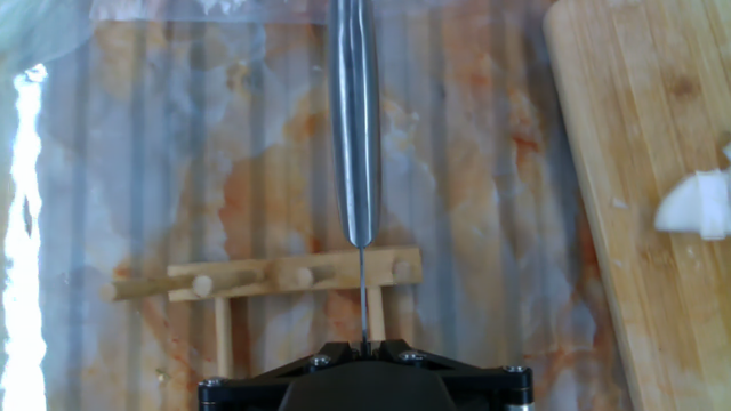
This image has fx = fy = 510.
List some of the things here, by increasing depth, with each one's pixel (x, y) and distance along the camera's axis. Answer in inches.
wooden rack: [219, 282], 9.6 in
white food piece: [700, 203], 11.5 in
wooden cutting board: [644, 89], 12.3 in

